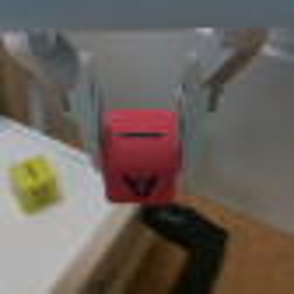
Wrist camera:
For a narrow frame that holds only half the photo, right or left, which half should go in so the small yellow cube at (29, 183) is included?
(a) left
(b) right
(a)
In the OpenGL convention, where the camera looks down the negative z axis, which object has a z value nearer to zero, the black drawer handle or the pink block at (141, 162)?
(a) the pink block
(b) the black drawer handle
(a)
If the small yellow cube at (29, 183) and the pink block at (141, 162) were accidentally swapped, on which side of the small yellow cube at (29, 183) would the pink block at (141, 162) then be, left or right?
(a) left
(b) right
(a)
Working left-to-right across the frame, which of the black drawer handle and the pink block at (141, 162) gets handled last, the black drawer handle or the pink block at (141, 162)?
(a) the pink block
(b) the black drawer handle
(b)
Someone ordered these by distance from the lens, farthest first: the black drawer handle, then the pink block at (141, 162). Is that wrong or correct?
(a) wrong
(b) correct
(b)
